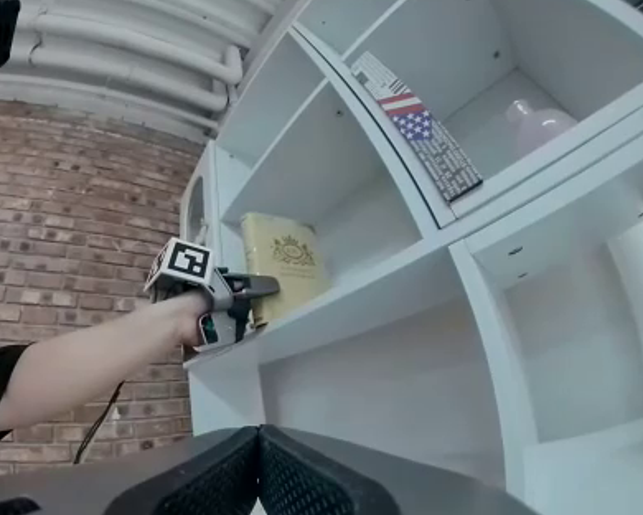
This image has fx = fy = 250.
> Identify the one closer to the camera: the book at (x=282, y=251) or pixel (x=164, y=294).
Pixel (x=164, y=294)
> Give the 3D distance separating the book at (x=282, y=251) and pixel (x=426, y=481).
~42.7 cm
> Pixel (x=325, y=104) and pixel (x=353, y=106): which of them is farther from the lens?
Pixel (x=325, y=104)
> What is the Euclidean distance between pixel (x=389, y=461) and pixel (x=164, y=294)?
~33.1 cm
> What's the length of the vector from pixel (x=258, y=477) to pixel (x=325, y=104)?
~48.5 cm
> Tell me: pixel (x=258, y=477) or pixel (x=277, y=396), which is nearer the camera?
Pixel (x=258, y=477)
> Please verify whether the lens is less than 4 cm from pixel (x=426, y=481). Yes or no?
No
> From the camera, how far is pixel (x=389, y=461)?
~6.9 cm
